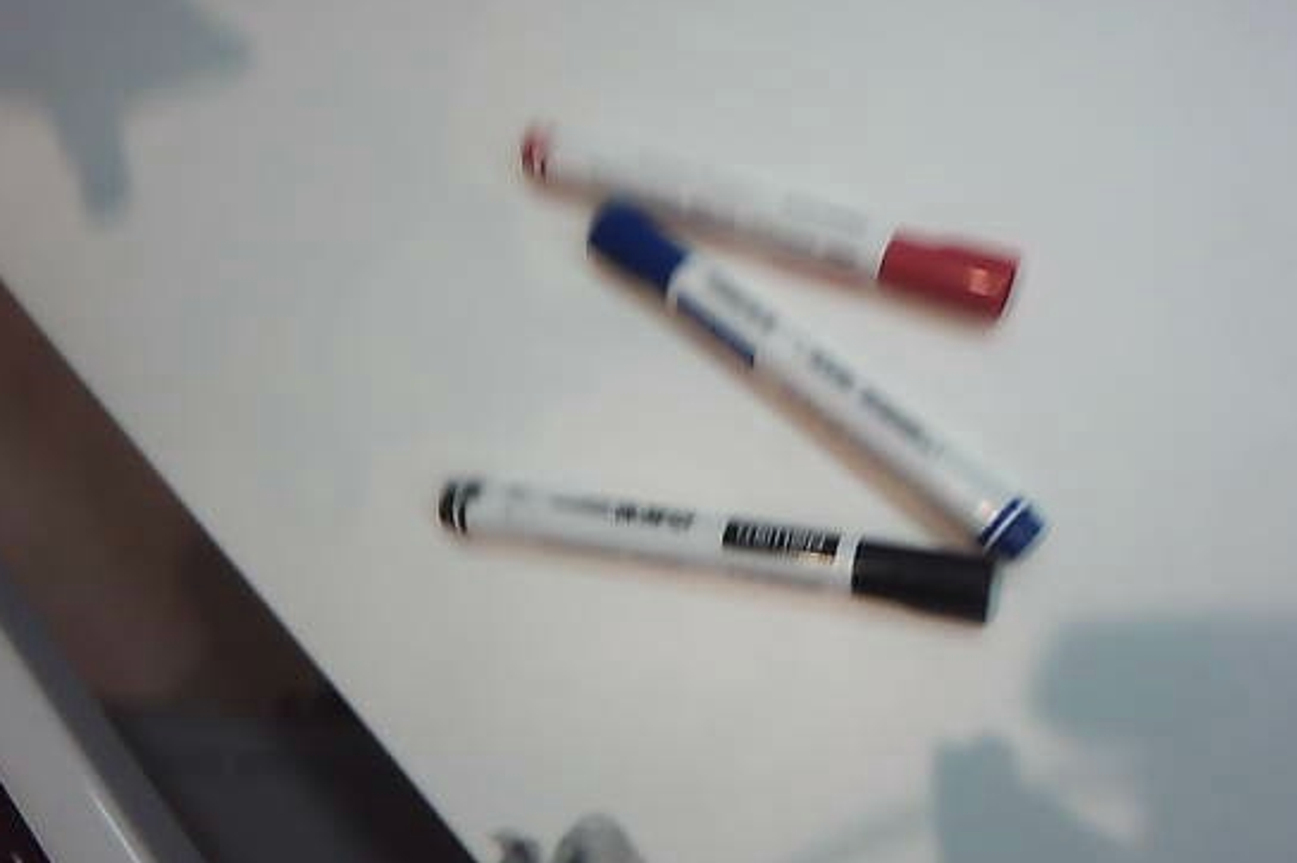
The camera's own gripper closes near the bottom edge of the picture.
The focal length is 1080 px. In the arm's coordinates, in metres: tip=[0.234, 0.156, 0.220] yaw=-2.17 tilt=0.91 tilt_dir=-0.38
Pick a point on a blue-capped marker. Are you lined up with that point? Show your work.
Blue-capped marker: pixel (694, 287)
Spot straight below the gripper: (824, 823)
Error right in the image ≈ -0.027 m
Error up in the image ≈ 0.134 m
Image right, in the arm's axes = (cos(yaw), sin(yaw)) = (cos(-2.17), sin(-2.17)) = (-0.564, -0.826)
Image up, in the arm's axes = (-sin(yaw), cos(yaw)) = (0.826, -0.564)
Move = error right × image right + error up × image up = -0.027 × (-0.564, -0.826) + 0.134 × (0.826, -0.564) = (0.126, -0.053) m
Goal = tip + move = (0.234, 0.156) + (0.126, -0.053) = (0.360, 0.103) m
Distance to move = √(0.126² + (-0.053)²) = 0.137 m
Lined up (within 0.02 m)? 0.137 ≥ 0.02, so no
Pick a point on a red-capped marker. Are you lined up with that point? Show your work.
Red-capped marker: pixel (954, 270)
Spot straight below the gripper: (824, 823)
Error right in the image ≈ 0.040 m
Error up in the image ≈ 0.130 m
Image right, in the arm's axes = (cos(yaw), sin(yaw)) = (cos(-2.17), sin(-2.17)) = (-0.564, -0.826)
Image up, in the arm's axes = (-sin(yaw), cos(yaw)) = (0.826, -0.564)
Move = error right × image right + error up × image up = 0.040 × (-0.564, -0.826) + 0.130 × (0.826, -0.564) = (0.085, -0.106) m
Goal = tip + move = (0.234, 0.156) + (0.085, -0.106) = (0.319, 0.050) m
Distance to move = √(0.085² + (-0.106)²) = 0.136 m
Lined up (within 0.02 m)? 0.136 ≥ 0.02, so no
